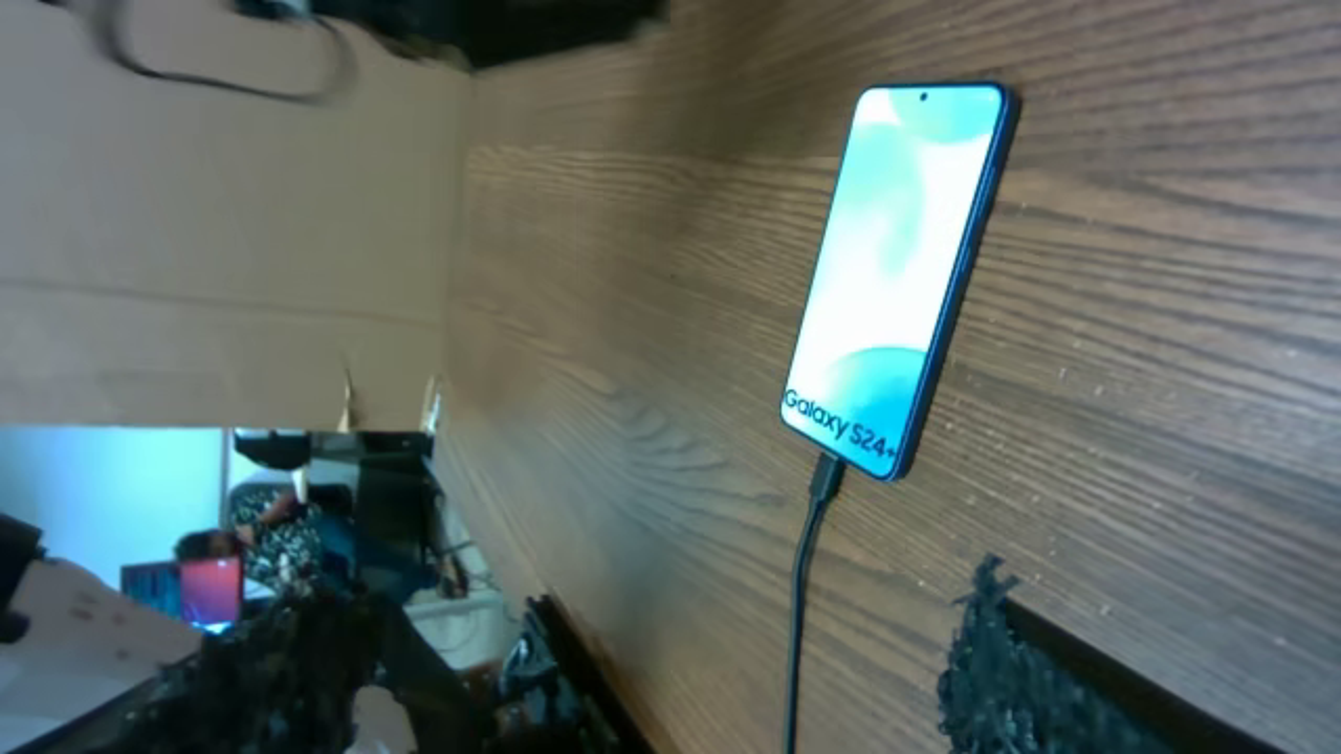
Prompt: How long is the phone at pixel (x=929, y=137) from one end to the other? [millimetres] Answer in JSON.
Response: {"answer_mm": 155}

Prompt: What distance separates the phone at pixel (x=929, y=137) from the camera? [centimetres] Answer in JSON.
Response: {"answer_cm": 26.5}

